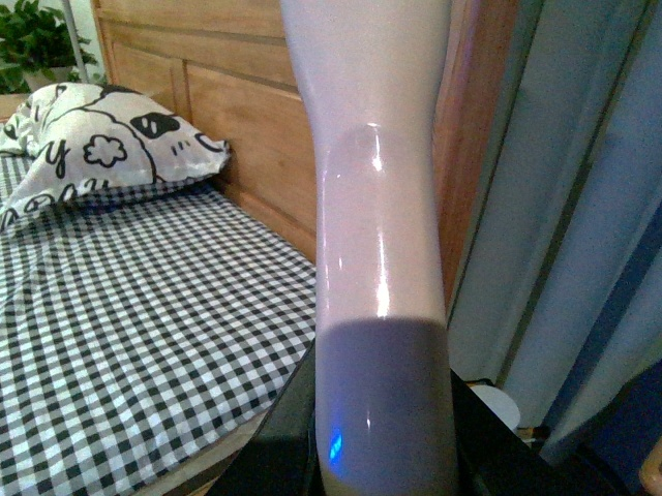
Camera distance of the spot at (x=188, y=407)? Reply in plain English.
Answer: Looks like 420 mm.
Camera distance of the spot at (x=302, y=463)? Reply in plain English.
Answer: Looks like 62 mm.
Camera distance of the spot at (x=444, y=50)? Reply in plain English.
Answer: Looks like 96 mm.
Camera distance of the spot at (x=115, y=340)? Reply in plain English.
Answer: Looks like 493 mm.
